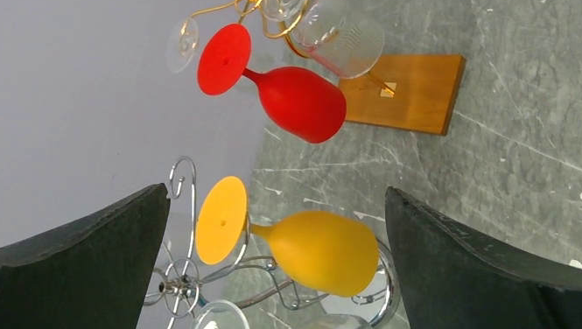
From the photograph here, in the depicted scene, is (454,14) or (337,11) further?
(454,14)

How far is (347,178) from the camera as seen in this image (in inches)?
25.78

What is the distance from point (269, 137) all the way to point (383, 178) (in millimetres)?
295

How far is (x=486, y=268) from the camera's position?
0.245ft

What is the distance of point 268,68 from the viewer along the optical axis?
821mm

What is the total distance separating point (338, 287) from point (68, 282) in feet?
1.028

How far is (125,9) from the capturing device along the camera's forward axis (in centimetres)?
59.8

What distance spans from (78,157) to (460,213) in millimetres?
573

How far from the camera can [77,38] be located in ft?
1.826

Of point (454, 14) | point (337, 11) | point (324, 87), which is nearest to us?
point (337, 11)

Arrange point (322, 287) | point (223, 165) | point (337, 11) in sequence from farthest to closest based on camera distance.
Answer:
point (223, 165)
point (322, 287)
point (337, 11)

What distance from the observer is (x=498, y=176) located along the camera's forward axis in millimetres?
497

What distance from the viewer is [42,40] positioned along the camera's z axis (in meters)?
0.526

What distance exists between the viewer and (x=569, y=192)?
1.450 ft

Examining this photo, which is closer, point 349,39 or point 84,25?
point 349,39

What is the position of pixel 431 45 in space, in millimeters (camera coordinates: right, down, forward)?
(227, -191, 600)

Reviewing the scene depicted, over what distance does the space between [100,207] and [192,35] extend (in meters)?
0.345

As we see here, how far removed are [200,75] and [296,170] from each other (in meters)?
0.388

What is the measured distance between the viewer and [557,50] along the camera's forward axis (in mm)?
479

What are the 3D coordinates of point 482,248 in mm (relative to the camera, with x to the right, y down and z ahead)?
(44, 19, 88)

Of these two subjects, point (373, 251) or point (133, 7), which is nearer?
point (373, 251)

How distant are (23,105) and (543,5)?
73.2 cm

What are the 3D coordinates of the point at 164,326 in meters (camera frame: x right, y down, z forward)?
(-0.246, 0.314, 0.738)
